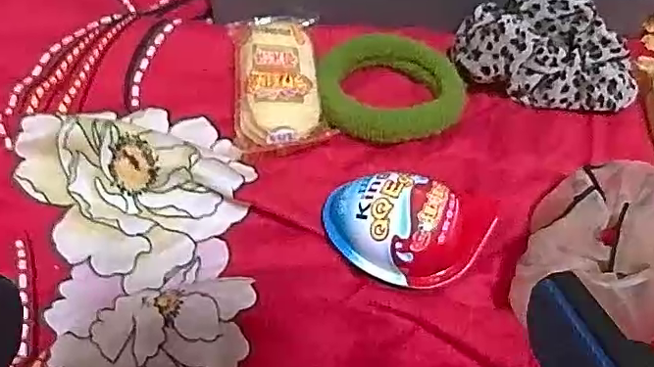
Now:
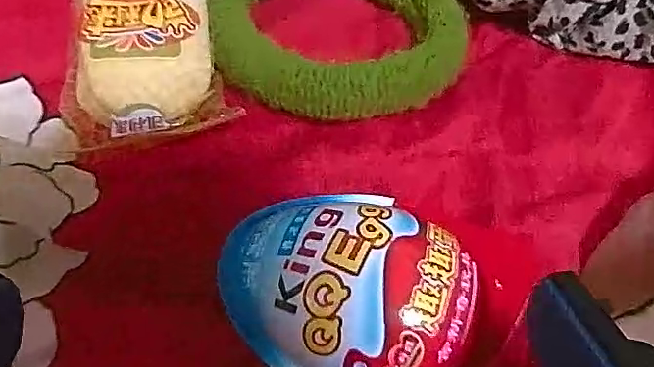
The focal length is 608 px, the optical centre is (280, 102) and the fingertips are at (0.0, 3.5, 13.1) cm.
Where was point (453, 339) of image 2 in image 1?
[445, 231]
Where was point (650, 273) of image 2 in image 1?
[557, 209]
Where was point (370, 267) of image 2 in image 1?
[403, 195]
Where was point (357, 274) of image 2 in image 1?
[397, 198]
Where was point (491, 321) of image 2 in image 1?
[470, 235]
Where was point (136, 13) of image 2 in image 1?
[278, 79]
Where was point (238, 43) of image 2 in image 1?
[333, 99]
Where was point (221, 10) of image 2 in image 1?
[323, 80]
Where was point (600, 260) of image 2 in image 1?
[537, 211]
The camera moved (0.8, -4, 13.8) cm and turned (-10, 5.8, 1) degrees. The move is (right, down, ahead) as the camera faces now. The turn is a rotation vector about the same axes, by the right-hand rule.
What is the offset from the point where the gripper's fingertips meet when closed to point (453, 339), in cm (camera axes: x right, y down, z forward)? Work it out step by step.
In image 1: (445, 231)
Lens distortion: significant, but it mostly cancels in the depth
Without the rotation = (445, 231) rotated by (10, -5.8, -1) degrees = (379, 119)
Parallax in y = 119 - 339 = -220 px
Pixels from centre = 119 - 102 = 17 px
Depth = (focal length * move down - pixels from centre * move ahead) / parallax = (608 * (-4) - 17 * 13.8) / (-220) = (-2432 - 234.6) / (-220) = -2666.6 / (-220) = 12.1 cm
Right of the camera: about 3.7 cm
Down from the camera: about 5.2 cm
Offset = (right, down, depth) - fingertips = (3.7, 5.2, 12.1) - (0.0, 3.5, 13.1) = (3.7, 1.7, -1.0) cm
If I closed now, would that point be between the fingertips? maybe
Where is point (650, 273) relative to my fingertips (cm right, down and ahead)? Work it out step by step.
In image 1: (557, 209)
Lens distortion: too large to triangulate
Depth by eye: about 12.3 cm
Right of the camera: about 9.0 cm
Down from the camera: about 4.2 cm
Offset = (right, down, depth) - fingertips = (9.0, 4.2, 12.3) - (0.0, 3.5, 13.1) = (9.0, 0.7, -0.8) cm
If I closed now, would that point be between the fingertips? no
